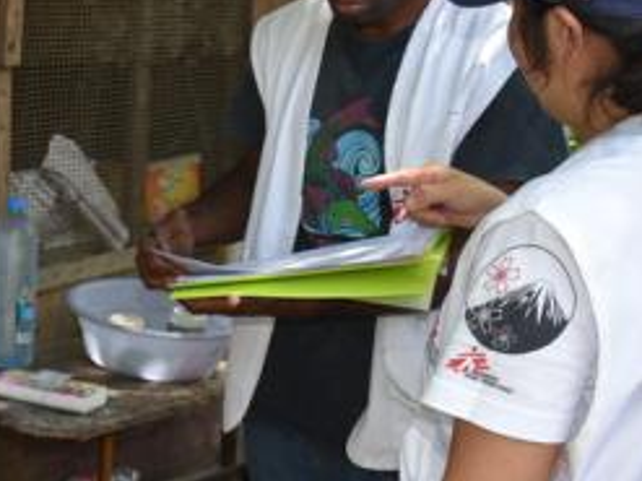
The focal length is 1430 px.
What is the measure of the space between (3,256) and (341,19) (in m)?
1.28

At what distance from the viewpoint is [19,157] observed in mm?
3802

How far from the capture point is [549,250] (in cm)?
155

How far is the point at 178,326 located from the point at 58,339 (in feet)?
1.67

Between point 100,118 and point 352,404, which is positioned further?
point 100,118

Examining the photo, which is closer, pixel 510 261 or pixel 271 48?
pixel 510 261

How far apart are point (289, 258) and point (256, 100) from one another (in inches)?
26.3

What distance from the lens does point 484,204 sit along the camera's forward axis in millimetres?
2025

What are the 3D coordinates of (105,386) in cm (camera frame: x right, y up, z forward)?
(-52, -36, 346)

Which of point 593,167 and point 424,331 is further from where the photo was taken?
point 424,331

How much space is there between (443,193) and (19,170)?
2.05 meters

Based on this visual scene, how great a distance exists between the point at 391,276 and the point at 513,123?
525 mm

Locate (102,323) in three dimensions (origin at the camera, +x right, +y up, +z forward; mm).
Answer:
(-539, -206, 3522)

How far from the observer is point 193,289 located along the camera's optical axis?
2261 mm

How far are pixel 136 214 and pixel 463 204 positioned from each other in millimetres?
2309

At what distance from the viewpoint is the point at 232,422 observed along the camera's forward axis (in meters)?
2.83

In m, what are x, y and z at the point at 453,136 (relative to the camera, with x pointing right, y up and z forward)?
(0.22, 0.18, 2.54)

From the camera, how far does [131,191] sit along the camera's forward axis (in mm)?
4186

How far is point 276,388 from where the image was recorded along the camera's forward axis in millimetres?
2795

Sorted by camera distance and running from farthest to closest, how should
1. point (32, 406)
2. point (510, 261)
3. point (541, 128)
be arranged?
point (32, 406) → point (541, 128) → point (510, 261)

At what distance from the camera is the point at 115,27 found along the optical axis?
13.2ft

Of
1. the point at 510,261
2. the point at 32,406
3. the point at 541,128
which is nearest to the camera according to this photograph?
the point at 510,261

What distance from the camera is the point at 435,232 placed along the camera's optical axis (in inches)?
83.7
